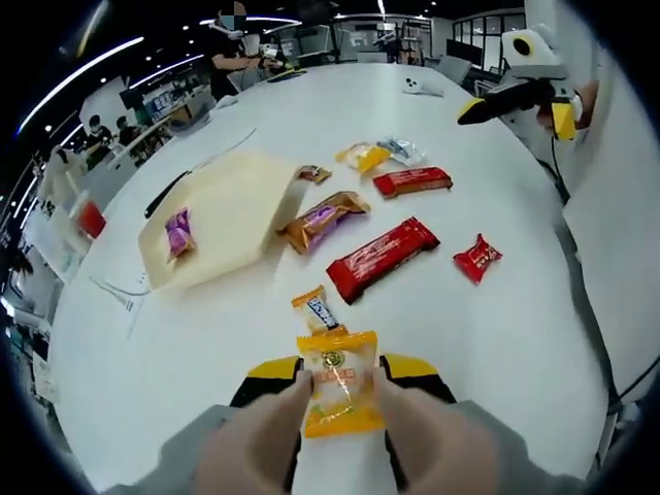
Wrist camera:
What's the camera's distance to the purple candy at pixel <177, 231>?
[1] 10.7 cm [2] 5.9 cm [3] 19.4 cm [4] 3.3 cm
[3] 19.4 cm
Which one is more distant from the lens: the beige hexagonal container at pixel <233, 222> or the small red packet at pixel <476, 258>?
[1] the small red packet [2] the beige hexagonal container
[2] the beige hexagonal container
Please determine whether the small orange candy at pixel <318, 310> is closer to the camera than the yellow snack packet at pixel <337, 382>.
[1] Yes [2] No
[2] No
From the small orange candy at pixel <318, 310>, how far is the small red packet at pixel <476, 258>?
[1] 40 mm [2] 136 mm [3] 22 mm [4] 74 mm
[2] 136 mm
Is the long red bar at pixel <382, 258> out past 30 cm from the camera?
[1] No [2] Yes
[1] No
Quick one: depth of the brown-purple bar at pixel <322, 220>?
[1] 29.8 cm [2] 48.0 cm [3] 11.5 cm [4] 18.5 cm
[4] 18.5 cm
